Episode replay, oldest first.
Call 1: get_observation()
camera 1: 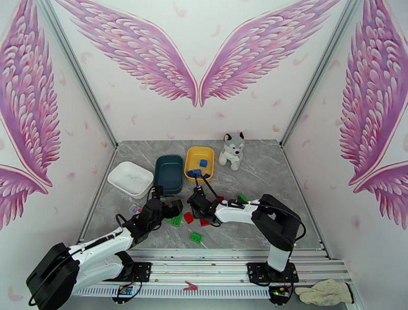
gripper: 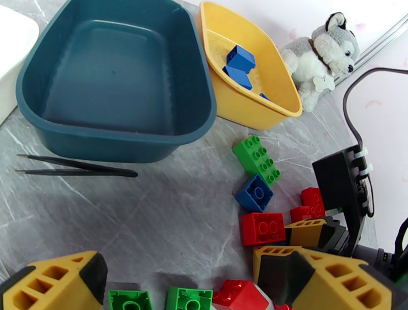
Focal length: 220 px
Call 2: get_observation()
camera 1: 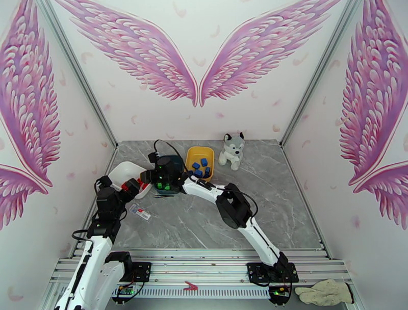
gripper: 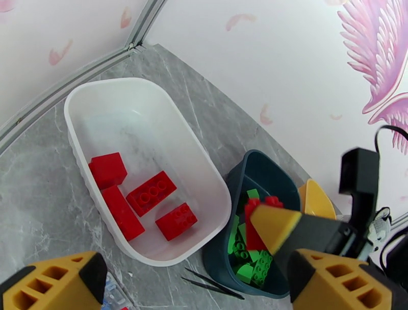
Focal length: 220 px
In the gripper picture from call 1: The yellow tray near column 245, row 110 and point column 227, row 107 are 21 millimeters apart.
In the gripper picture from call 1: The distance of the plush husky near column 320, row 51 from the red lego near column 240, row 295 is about 413 millimeters.
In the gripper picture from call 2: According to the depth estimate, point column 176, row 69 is 485 millimeters from the camera.
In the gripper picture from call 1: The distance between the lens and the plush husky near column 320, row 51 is 316 millimeters.
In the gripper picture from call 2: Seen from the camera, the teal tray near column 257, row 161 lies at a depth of 394 millimeters.
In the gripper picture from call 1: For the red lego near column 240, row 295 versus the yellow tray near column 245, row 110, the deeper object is the yellow tray.
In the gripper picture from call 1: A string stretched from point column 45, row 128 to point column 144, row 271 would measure 130 millimeters.
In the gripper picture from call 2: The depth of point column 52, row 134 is 242 millimeters.
